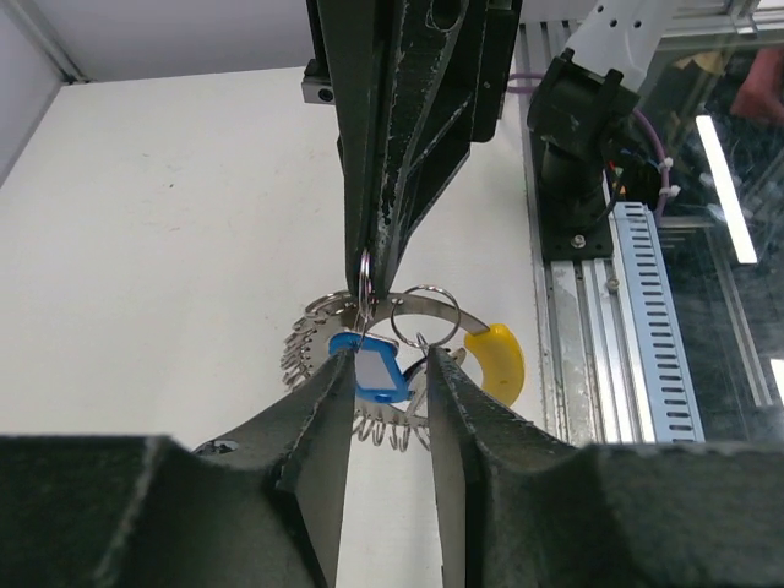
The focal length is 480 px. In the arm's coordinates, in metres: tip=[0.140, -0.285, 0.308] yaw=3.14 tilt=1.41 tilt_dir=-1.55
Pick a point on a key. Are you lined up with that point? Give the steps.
Key: at (377, 371)
Where the gripper would land if lowered straight down: (442, 497)
Error right in the picture ≈ -0.009 m
Error up in the picture ≈ 0.005 m
Picture right, in the arm's axes = (cos(yaw), sin(yaw)) = (cos(3.14), sin(3.14)) = (-1.000, 0.002)
Picture up, in the arm's axes = (-sin(yaw), cos(yaw)) = (-0.002, -1.000)
Move = error right × picture right + error up × picture up = -0.009 × (-1.000, 0.002) + 0.005 × (-0.002, -1.000) = (0.009, -0.005) m
New position = tip + move = (0.140, -0.285) + (0.009, -0.005) = (0.149, -0.290) m
Length of the move = √(0.009² + (-0.005)²) = 0.010 m
Lined up (within 0.02 m)? 0.010 < 0.02, so yes
